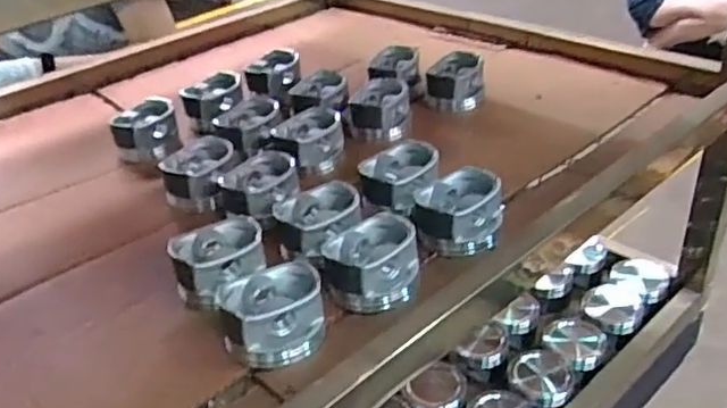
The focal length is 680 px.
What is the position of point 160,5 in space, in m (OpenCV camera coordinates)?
(-0.361, -0.353, 1.227)

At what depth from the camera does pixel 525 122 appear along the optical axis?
0.801m

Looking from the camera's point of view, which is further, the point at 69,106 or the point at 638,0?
the point at 638,0

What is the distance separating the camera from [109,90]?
97.0 centimetres

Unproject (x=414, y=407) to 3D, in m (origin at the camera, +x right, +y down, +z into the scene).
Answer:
(0.059, 0.235, 0.782)

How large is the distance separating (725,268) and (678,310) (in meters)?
0.840

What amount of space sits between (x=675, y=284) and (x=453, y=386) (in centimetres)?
34.9

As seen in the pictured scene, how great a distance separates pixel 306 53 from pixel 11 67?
48.3cm

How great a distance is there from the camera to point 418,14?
1108 mm

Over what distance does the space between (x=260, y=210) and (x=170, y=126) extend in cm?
23.4

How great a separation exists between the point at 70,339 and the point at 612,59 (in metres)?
0.747

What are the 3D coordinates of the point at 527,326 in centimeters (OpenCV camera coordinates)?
(21.6, 16.2, 89.4)

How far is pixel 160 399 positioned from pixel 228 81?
0.485 metres

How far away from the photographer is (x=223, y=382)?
48.9 cm

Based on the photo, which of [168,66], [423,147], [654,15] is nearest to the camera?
[423,147]

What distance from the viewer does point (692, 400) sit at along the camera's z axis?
145.8 centimetres

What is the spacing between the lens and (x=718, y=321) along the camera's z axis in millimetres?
1545

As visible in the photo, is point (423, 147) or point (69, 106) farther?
point (69, 106)

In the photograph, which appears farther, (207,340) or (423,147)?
(423,147)

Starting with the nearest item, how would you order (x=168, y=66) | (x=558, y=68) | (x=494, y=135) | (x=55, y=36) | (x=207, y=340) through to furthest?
1. (x=207, y=340)
2. (x=494, y=135)
3. (x=558, y=68)
4. (x=168, y=66)
5. (x=55, y=36)

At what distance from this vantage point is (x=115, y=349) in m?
0.521

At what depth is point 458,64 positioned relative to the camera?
85.1 cm

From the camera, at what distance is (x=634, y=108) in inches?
30.80
